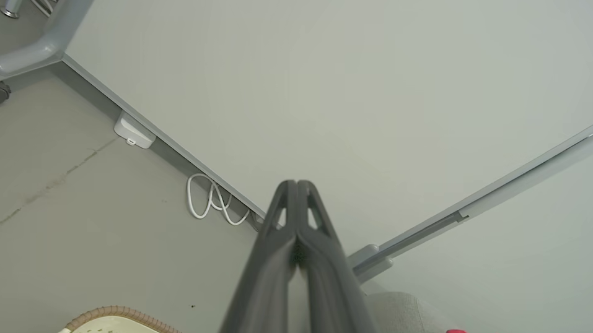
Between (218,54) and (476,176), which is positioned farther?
(476,176)

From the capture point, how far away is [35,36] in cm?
74.3

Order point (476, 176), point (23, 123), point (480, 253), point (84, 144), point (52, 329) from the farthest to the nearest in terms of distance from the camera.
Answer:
1. point (480, 253)
2. point (476, 176)
3. point (84, 144)
4. point (23, 123)
5. point (52, 329)

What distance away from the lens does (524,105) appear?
2.210ft

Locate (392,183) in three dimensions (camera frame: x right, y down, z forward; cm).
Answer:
(25.8, 4.6, 80.6)

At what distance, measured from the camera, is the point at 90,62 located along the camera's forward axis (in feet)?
2.239

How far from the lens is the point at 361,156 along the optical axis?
2.520 ft

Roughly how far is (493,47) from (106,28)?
0.814 meters

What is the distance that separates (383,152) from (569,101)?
0.435 metres

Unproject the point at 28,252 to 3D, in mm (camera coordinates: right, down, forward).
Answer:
(-426, 137, 478)

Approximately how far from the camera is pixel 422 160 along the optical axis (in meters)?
0.764

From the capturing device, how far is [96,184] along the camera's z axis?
63.6 centimetres

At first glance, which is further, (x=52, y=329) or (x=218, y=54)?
(x=218, y=54)

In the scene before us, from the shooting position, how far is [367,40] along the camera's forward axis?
624 millimetres

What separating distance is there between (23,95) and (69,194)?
247 mm

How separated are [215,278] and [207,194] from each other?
0.245m

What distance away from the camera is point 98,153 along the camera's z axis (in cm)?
68.3

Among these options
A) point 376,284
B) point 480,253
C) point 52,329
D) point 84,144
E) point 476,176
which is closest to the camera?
point 52,329

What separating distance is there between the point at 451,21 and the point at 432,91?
144 millimetres

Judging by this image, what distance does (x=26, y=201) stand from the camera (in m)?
0.520

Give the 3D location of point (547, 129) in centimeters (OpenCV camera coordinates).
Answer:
(60.4, -8.9, 70.0)

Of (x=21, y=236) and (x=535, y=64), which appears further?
(x=535, y=64)

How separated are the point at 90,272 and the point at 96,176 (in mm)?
213
